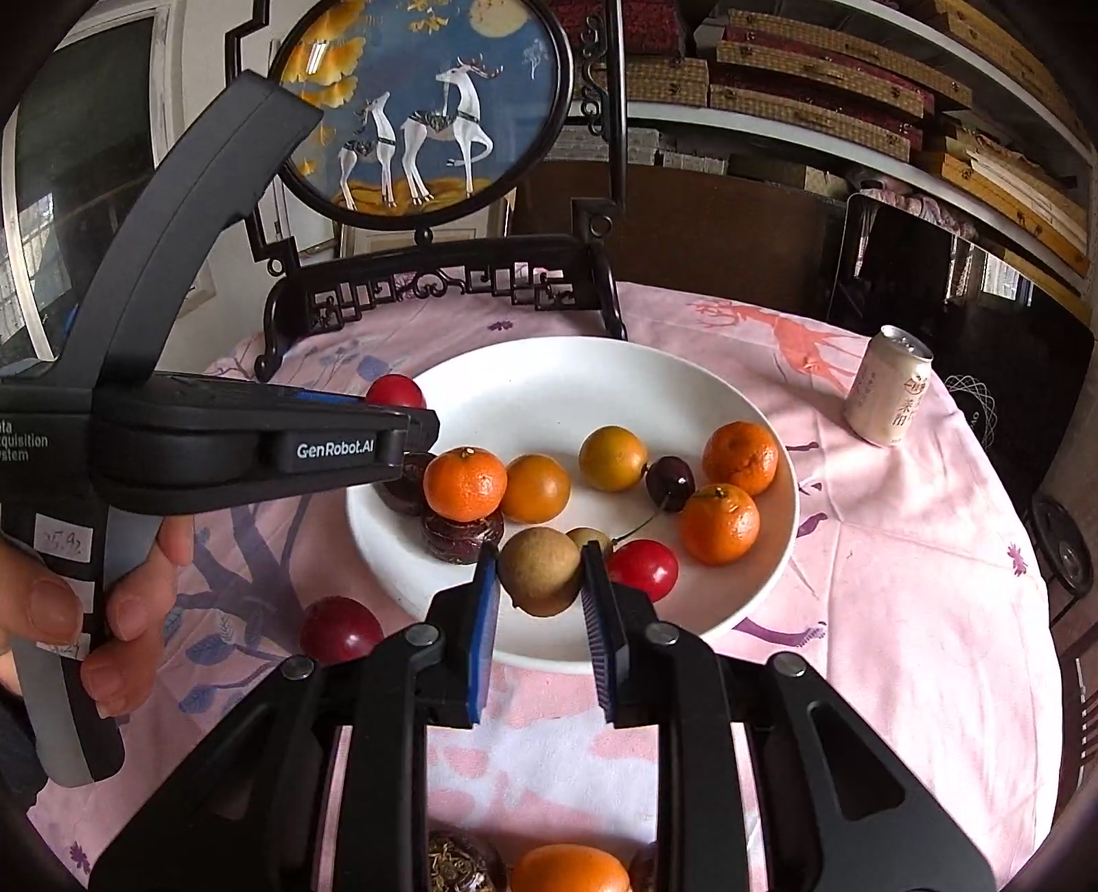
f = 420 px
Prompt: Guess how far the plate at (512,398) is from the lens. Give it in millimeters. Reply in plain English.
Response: The depth is 310 millimeters.

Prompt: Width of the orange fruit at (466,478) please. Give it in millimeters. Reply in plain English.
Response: 39 millimeters or so.

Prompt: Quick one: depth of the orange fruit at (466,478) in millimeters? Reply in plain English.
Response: Approximately 185 millimeters.

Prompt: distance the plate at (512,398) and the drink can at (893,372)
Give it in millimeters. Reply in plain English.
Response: About 303 millimeters apart.

